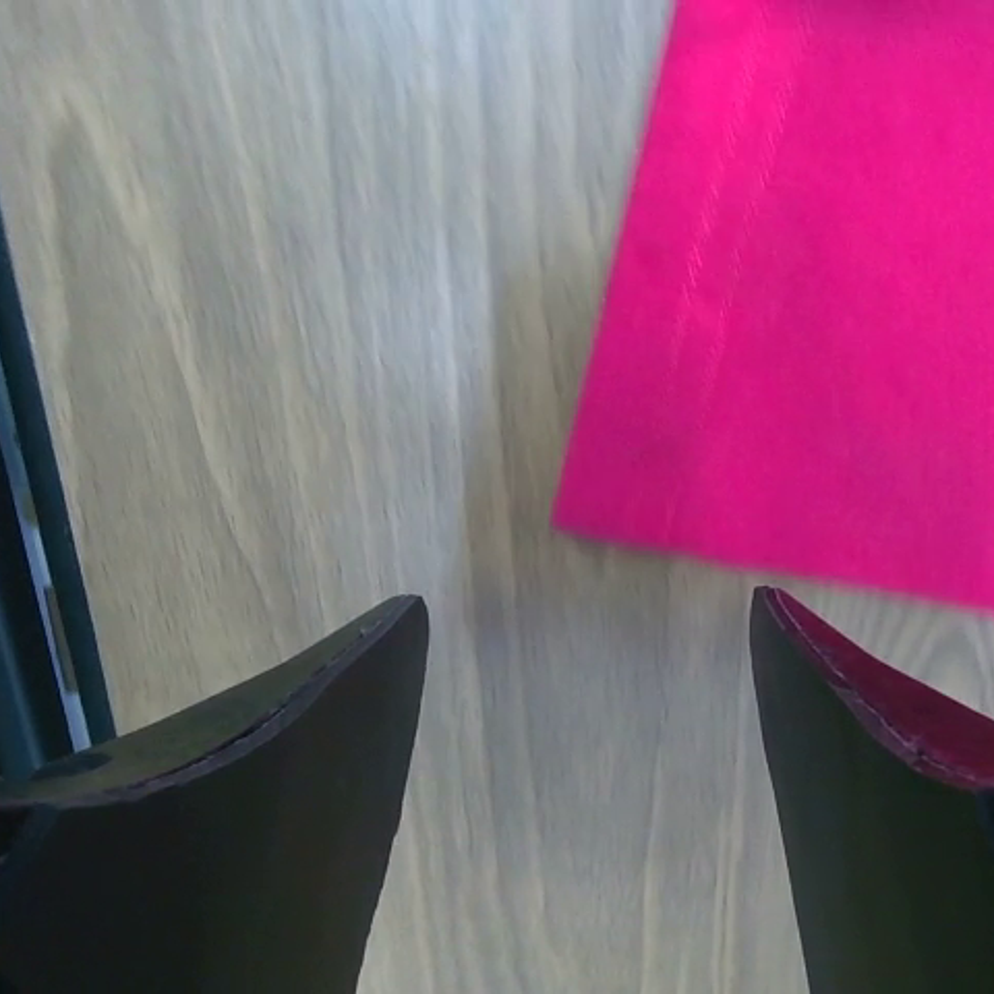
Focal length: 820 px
Tell me whether the cloth @ (934,340) is left or right of the end effector.
My answer: right.
Project the fingertip-to-cloth @ (934,340) vector onto the approach axis: how long is it (mm)? Roughly is fine.
39mm ahead.
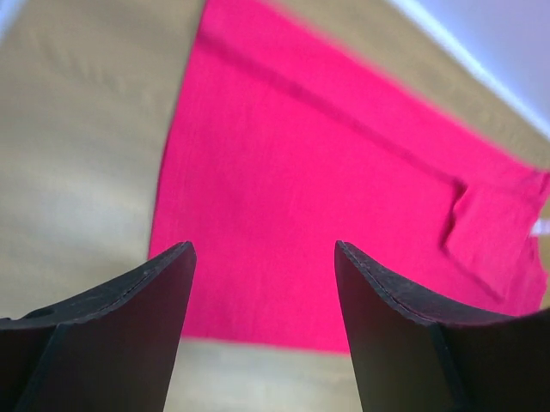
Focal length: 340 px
Tell me whether the cloth @ (298,152) is left or right of the end effector.
My answer: right.
Project the fingertip-to-cloth @ (298,152) vector onto the approach axis: how long is it (mm)? Roughly is fine.
205mm ahead.
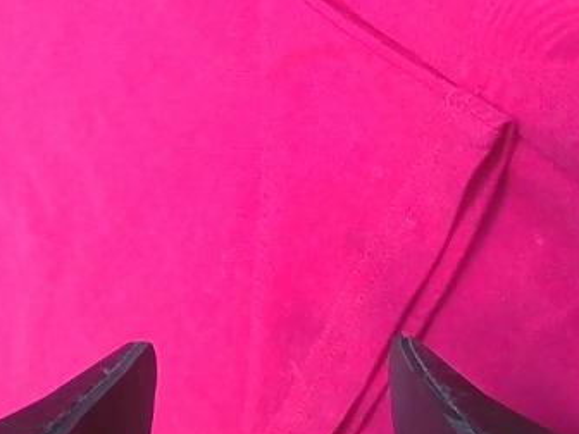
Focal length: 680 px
Project the fingertip-to-cloth @ (254,111) vector onto the approach axis: how long is it (mm)? Roughly is fine.
124mm ahead.
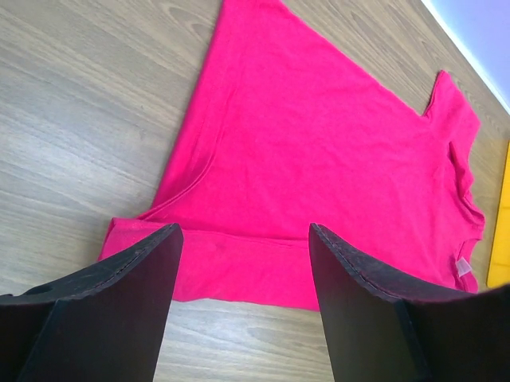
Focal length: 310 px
Project the fingertip-to-fabric @ (295,141) vector onto the approach axis: how long is it (mm)? Roughly is fine.
211mm ahead.
